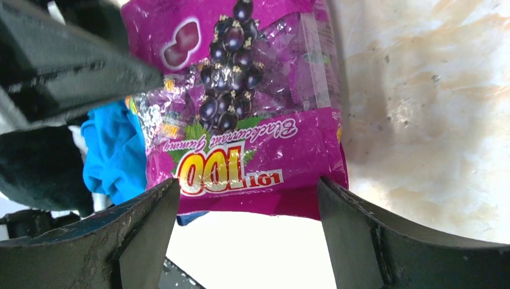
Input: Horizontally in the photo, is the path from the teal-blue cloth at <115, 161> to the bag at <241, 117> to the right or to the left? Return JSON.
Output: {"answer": "right"}
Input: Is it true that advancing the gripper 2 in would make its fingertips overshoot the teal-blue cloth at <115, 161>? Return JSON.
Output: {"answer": false}
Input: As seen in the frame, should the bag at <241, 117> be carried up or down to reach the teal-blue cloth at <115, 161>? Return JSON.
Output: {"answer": "down"}
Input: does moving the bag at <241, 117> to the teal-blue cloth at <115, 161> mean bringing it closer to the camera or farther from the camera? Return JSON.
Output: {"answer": "farther"}
